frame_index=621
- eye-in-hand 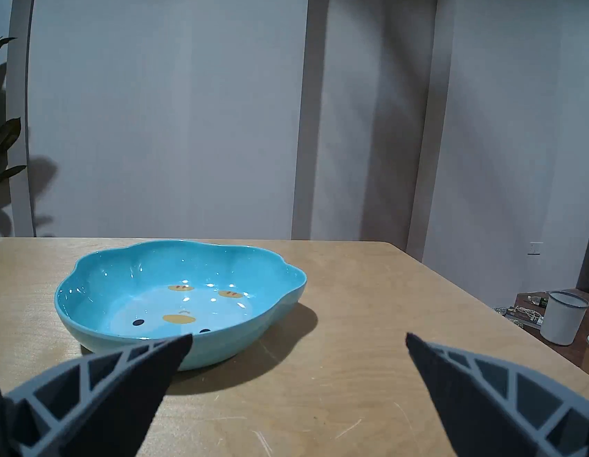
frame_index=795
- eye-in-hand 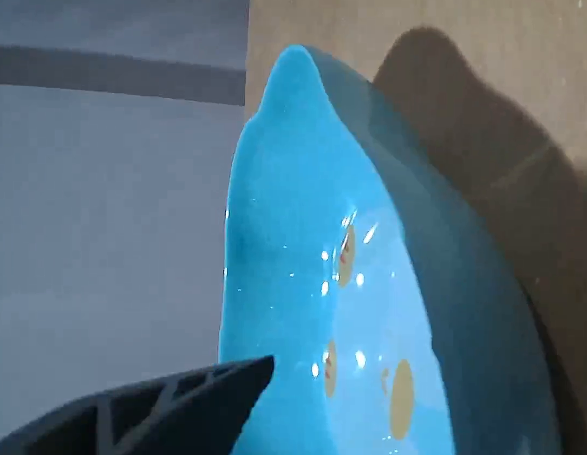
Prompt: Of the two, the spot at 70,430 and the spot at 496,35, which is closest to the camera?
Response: The spot at 70,430 is nearer.

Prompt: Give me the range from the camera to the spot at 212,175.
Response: Roughly 1.46 m.

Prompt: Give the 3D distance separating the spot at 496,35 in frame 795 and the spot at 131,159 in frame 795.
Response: Just about 1.35 m.

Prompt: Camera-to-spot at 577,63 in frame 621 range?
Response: 2.11 m from the camera.

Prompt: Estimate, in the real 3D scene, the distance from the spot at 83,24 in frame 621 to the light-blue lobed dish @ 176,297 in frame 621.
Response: ~1.69 m

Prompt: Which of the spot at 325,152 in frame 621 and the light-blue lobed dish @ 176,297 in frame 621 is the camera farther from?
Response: That would be the spot at 325,152 in frame 621.

